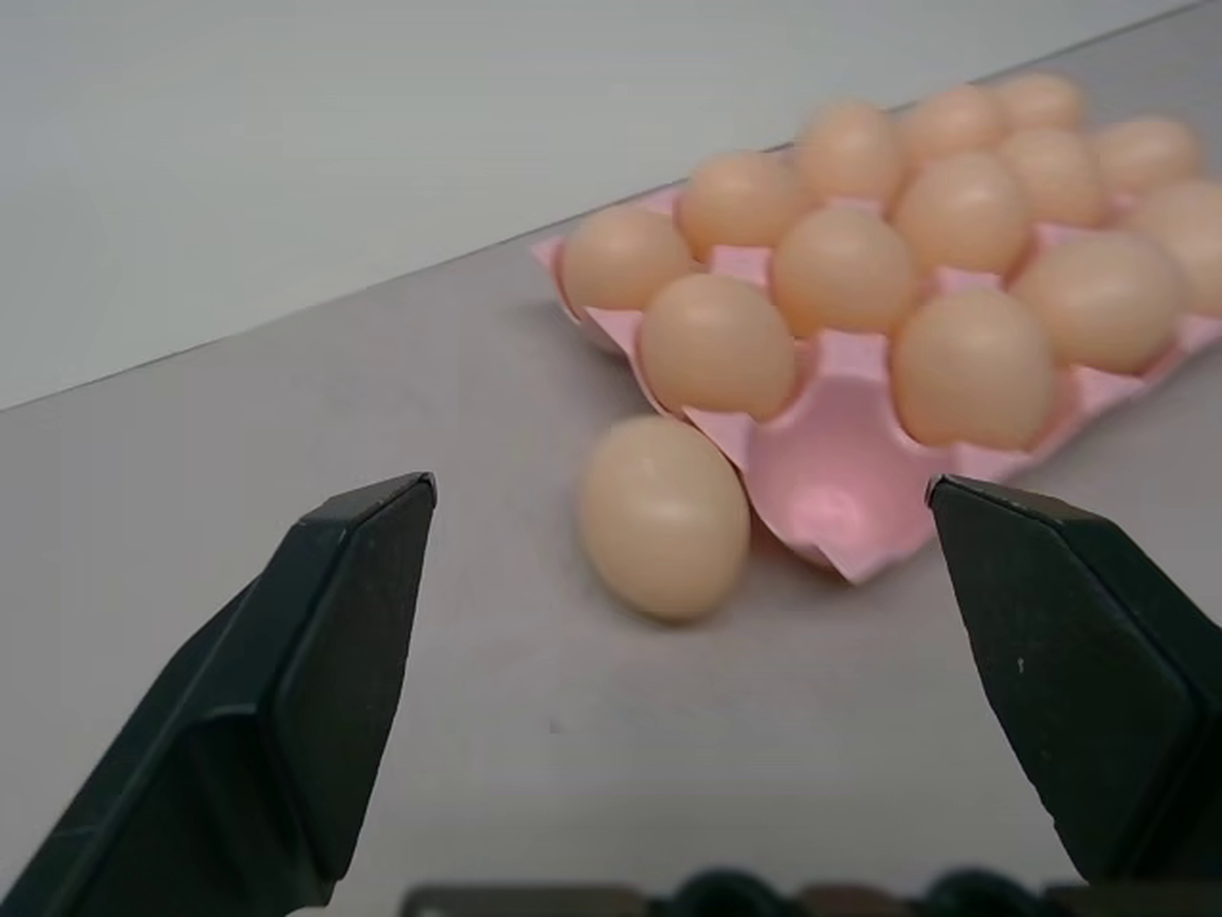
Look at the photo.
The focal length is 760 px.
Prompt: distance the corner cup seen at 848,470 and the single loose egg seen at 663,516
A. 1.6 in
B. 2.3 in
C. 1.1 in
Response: B. 2.3 in

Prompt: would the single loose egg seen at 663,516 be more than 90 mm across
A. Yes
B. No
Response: B. No

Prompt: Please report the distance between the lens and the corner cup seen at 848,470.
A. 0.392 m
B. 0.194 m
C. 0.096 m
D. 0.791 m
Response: B. 0.194 m

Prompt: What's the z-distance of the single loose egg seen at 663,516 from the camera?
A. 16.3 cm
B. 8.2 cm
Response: A. 16.3 cm

